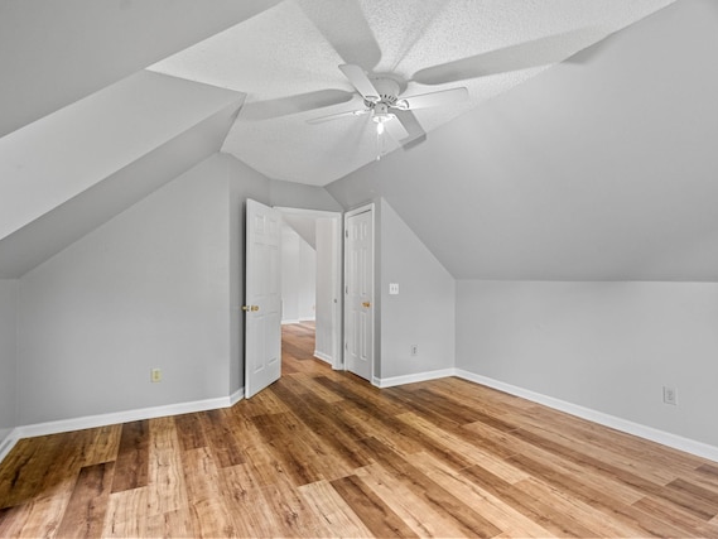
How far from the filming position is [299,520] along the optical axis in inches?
73.8

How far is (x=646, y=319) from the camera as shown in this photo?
2.98 metres

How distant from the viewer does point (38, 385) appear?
280cm

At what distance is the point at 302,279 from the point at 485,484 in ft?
24.5

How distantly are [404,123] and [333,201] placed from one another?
238 centimetres

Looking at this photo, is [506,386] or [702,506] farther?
[506,386]

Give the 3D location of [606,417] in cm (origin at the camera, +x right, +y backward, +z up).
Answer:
(209, -317, -125)

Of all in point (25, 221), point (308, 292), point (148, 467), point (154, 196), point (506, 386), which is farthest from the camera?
point (308, 292)

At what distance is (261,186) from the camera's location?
4.19 metres

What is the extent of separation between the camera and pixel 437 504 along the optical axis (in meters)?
2.04

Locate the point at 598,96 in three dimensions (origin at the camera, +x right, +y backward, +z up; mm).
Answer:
(1345, -2097, 974)

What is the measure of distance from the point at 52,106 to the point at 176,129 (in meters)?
0.96

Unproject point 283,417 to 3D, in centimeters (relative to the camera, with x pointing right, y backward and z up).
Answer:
(-68, -324, -132)

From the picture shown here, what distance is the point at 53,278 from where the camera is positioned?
2.85m

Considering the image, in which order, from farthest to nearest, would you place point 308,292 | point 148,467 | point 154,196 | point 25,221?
point 308,292, point 154,196, point 148,467, point 25,221

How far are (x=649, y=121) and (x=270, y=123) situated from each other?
245 cm

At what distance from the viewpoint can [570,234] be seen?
9.91 feet

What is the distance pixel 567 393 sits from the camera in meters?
3.47

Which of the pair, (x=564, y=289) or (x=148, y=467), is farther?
(x=564, y=289)

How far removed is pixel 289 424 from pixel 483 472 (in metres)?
1.56

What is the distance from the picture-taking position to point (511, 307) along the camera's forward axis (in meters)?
4.05

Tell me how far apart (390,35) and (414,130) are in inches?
40.9

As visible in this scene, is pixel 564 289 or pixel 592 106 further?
pixel 564 289
